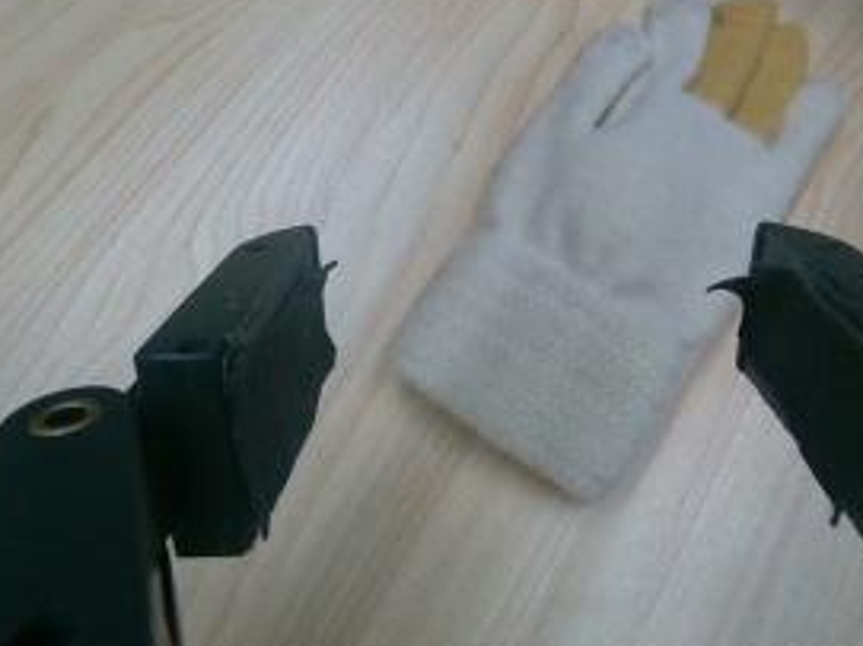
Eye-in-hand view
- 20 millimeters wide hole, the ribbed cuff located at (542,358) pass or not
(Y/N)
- N
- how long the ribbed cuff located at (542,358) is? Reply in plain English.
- Around 76 millimeters long.
